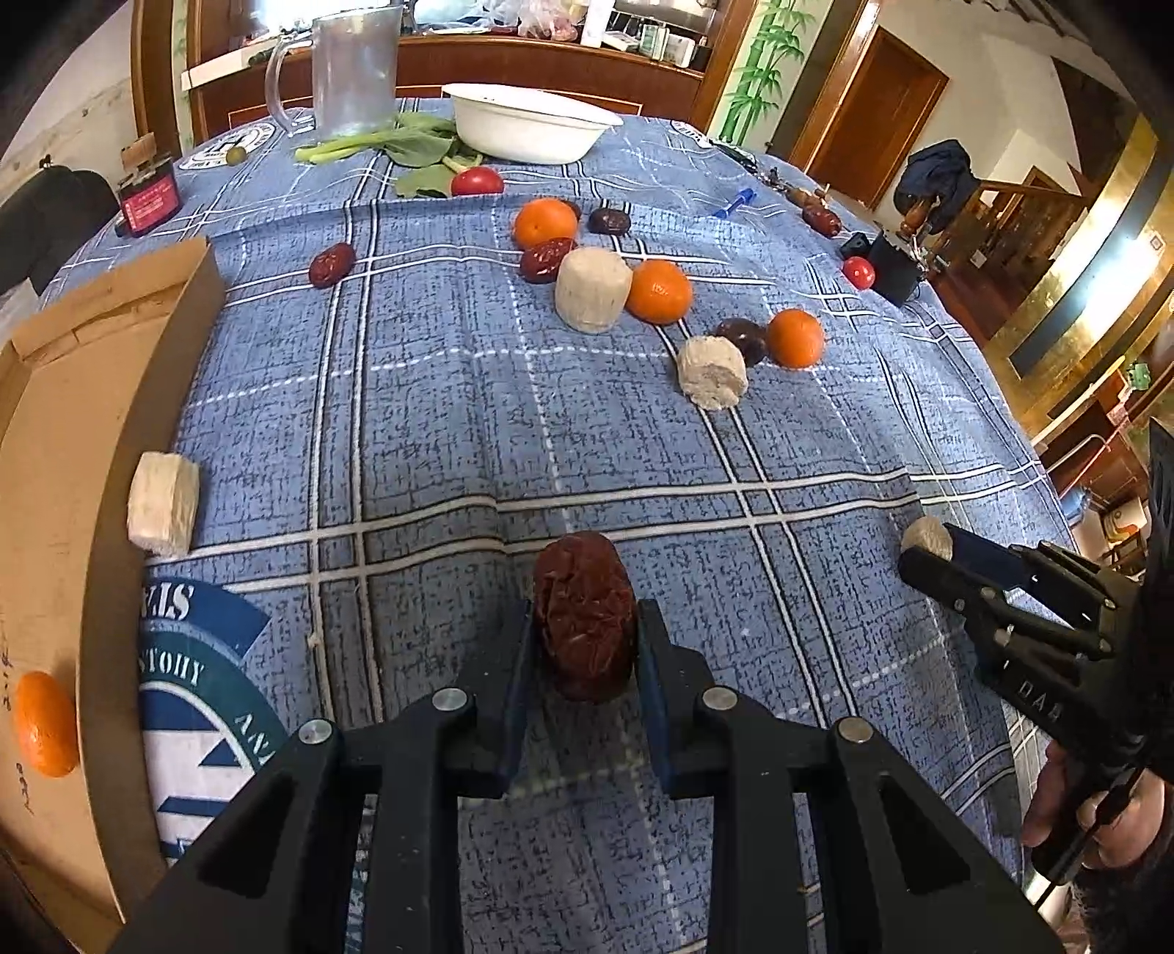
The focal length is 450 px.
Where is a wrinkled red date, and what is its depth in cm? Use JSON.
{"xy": [585, 613], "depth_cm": 10.7}
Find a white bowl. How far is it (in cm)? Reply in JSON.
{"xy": [529, 122], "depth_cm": 24.1}
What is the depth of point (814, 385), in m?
0.218
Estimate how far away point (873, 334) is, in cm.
26.7
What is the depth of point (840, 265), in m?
0.322
